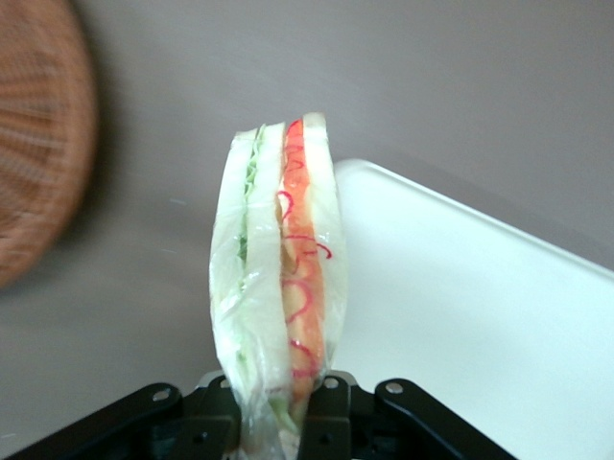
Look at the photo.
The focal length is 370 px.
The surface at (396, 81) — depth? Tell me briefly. 29.2 centimetres from the camera.
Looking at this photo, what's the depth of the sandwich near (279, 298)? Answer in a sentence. It's roughly 11.9 centimetres from the lens.
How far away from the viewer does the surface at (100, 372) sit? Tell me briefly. 33.0 centimetres or so.
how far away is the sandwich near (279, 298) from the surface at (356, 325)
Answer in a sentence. That's roughly 22.2 centimetres.
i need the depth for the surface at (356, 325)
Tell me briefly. 32.7 centimetres.
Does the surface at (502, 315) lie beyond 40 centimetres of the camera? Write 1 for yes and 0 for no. 0
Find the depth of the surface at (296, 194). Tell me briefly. Somewhere near 14.0 centimetres.
